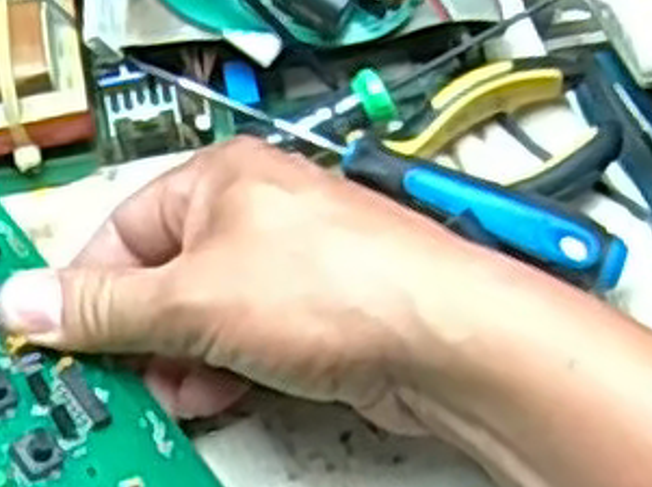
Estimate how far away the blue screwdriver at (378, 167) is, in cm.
44.8
